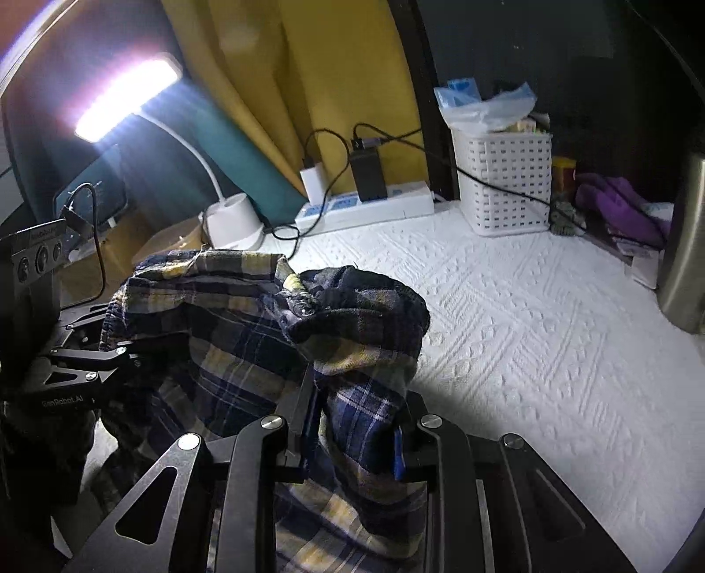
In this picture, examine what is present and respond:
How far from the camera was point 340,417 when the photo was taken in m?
0.08

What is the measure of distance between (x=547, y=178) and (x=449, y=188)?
0.488ft

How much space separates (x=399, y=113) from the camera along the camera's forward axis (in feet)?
0.89

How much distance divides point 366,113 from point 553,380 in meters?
0.34

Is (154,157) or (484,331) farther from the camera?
(154,157)

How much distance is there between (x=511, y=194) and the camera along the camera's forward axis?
0.728 feet

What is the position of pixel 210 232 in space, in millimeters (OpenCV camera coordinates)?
(-222, -112, 383)

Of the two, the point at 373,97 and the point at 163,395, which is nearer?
the point at 163,395

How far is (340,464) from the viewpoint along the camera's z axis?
0.09 m

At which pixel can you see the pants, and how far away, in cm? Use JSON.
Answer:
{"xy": [265, 335], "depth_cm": 12.7}

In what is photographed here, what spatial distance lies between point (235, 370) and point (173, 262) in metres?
0.07

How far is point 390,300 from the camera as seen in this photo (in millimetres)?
91

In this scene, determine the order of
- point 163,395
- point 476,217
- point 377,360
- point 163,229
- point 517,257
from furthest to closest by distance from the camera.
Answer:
point 163,229
point 476,217
point 517,257
point 163,395
point 377,360

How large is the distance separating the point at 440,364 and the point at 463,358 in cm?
1.7

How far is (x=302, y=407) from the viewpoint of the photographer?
84mm

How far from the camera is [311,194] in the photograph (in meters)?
0.37

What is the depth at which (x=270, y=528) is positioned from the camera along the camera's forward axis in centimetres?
4.2

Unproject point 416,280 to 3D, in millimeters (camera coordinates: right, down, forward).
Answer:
(60, -20, 241)
